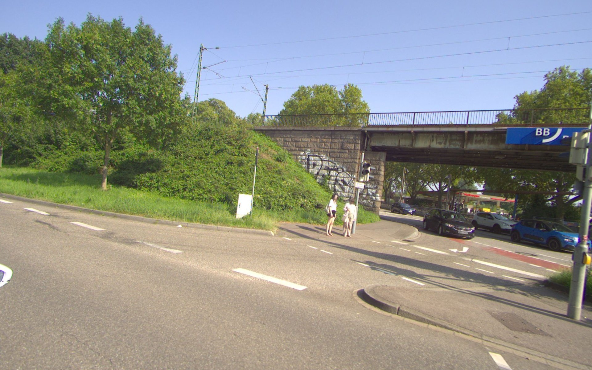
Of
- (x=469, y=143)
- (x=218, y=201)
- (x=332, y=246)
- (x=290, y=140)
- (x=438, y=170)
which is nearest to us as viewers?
(x=332, y=246)

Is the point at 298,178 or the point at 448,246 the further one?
the point at 298,178

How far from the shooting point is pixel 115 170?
781 inches

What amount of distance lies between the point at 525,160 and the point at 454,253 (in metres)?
14.6

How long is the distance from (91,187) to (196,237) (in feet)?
37.3

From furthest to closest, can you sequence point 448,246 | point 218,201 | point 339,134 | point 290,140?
point 290,140
point 339,134
point 218,201
point 448,246

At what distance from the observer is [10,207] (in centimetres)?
1017

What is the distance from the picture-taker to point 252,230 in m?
10.9

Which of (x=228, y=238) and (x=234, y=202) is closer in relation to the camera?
(x=228, y=238)

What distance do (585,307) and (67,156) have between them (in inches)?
1251

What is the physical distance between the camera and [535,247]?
16949 millimetres

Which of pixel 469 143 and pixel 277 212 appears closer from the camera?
pixel 277 212

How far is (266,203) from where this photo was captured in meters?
15.7

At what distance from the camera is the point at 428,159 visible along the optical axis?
92.2 ft

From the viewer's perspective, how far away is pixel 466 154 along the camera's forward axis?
69.7 feet

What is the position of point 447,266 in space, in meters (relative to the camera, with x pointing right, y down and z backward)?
(4.26, 2.01, -8.64)

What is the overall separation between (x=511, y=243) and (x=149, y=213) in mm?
19252

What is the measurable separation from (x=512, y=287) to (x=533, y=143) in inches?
545

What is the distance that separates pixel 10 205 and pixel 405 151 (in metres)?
24.2

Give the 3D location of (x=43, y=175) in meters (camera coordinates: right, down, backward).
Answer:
(-17.05, -1.16, -20.45)

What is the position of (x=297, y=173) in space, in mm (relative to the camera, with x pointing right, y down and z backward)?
(10, -1457, -22879)

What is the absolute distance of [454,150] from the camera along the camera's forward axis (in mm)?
23360

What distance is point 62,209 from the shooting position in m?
11.0
